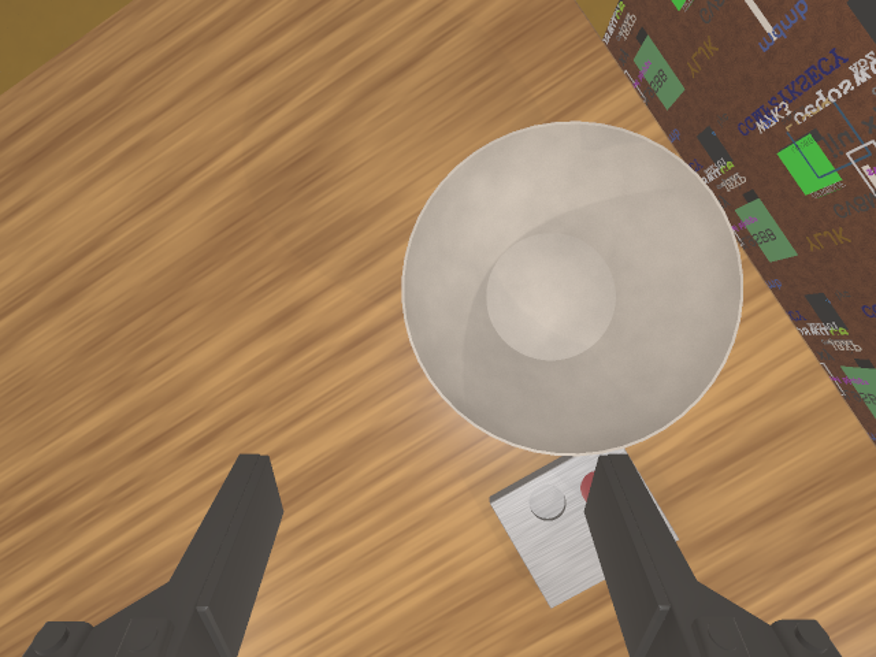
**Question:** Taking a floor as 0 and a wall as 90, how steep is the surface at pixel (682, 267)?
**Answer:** ~50 degrees

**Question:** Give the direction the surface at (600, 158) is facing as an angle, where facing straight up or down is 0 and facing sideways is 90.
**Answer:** ~55 degrees

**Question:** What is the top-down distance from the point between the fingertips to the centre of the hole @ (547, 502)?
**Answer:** ~9cm

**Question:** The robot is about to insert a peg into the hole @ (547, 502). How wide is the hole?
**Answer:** ~2cm

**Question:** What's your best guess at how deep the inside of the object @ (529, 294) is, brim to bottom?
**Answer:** ~6cm

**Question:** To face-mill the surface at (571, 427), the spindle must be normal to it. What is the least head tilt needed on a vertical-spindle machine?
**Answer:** ~55 degrees

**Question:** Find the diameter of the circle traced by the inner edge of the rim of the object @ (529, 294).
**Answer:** ~18cm

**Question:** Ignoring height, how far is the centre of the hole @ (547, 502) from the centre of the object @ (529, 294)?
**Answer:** ~13cm

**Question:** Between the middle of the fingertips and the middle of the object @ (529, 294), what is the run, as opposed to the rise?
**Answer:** ~9cm

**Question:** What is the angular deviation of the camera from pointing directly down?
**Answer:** ~5 degrees

